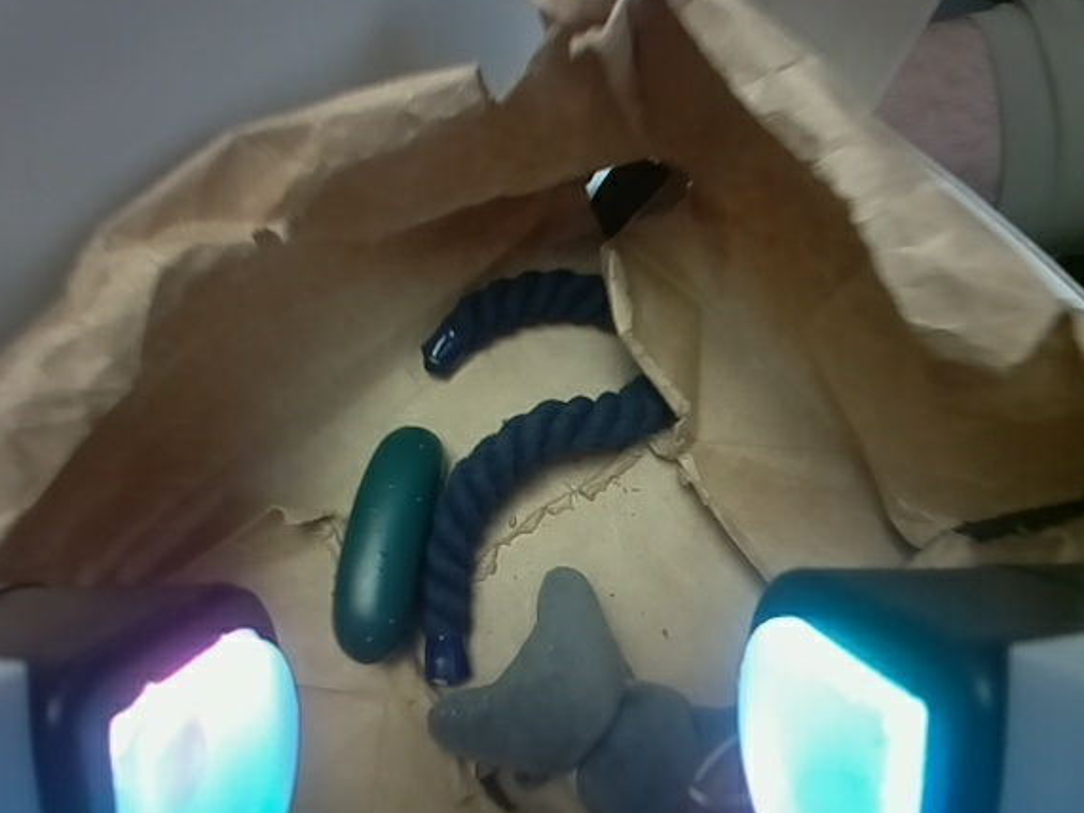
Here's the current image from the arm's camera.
If a scanner moves across this frame right to left, which of the elephant or the plastic pickle gets scanned earlier?
the elephant
Between saying the crumpled paper bag at (811,340) is on the photo's right and saying it is on the photo's left, which is accurate, the first or the second?
the first
Where would you grab the crumpled paper bag at (811,340), its right or left side, to pull it out toward the nearest side edge of the image?
right
To wedge a folded napkin into the gap between the elephant and the plastic pickle, which side of the plastic pickle should it go against, from the camera's view: left or right?
right
